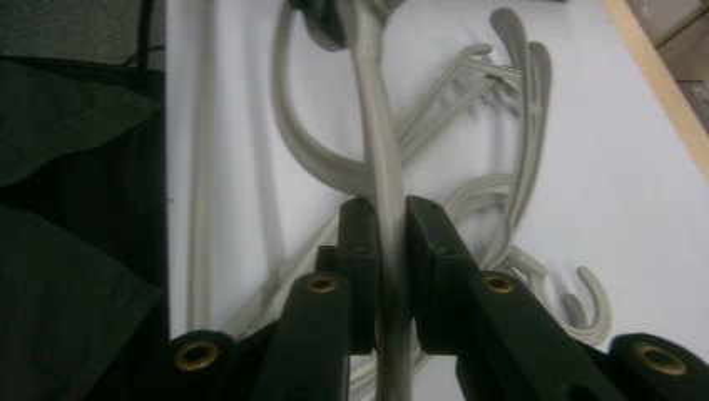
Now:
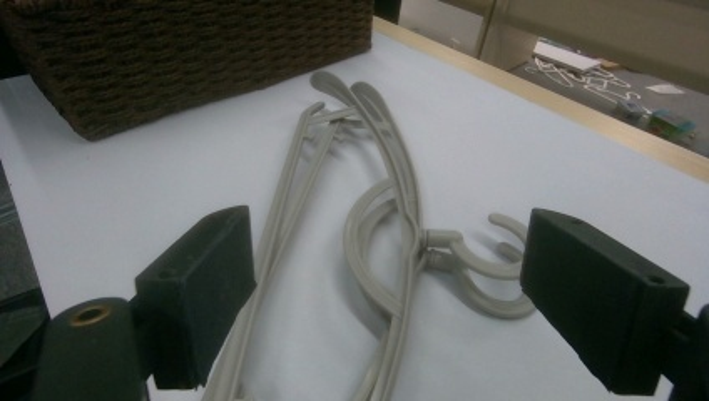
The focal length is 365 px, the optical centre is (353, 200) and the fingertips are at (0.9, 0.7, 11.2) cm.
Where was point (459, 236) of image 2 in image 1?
[543, 273]
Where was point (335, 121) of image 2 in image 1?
[491, 76]
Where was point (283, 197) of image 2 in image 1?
[405, 134]
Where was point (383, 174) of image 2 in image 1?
[507, 163]
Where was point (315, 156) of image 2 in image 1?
[454, 105]
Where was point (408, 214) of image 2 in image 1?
[510, 221]
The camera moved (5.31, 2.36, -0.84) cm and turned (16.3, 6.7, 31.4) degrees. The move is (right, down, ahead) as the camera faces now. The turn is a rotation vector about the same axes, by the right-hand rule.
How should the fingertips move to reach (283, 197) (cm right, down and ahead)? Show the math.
In image 1: (405, 134)
Lens distortion: small
Corrected for the turn = (405, 134) rotated by (-16.3, -6.7, -31.4) degrees = (350, 228)
Parallax in x = 350 - 283 = 67 px
Pixels from centre = 350 - 353 = -3 px
Depth = (focal length * move right - pixels from centre * move ahead) / parallax = (365 * 5.31 - (-3) * (-0.84)) / 67 = (1938.15 - 2.52) / 67 = 1935.63 / 67 = 28.9 cm
Right of the camera = (x - centre x) * depth / focal length = (283 - 353) * 28.9 / 365 = -5.5 cm
Down from the camera = (y - centre y) * depth / focal length = (197 - 200) * 28.9 / 365 = -0.2 cm
From the fingertips = (right, down, depth) - fingertips = (-5.5, -0.2, 28.9) - (0.9, 0.7, 11.2) = (-6.4, -0.9, 17.7) cm
Between the fingers? no
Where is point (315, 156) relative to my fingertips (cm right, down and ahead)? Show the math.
In image 1: (454, 105)
Lens distortion: small
Corrected for the turn = (454, 105) rotated by (-16.3, -6.7, -31.4) degrees = (375, 182)
Parallax in x = 375 - 315 = 60 px
Pixels from centre = 375 - 353 = 22 px
Depth = (focal length * move right - pixels from centre * move ahead) / parallax = (365 * 5.31 - 22 * (-0.84)) / 60 = (1938.15 - (-18.48)) / 60 = 1956.63 / 60 = 32.6 cm
Right of the camera = (x - centre x) * depth / focal length = (315 - 353) * 32.6 / 365 = -3.4 cm
Down from the camera = (y - centre y) * depth / focal length = (156 - 200) * 32.6 / 365 = -3.9 cm
From the fingertips = (right, down, depth) - fingertips = (-3.4, -3.9, 32.6) - (0.9, 0.7, 11.2) = (-4.3, -4.6, 21.4) cm
Between the fingers? no
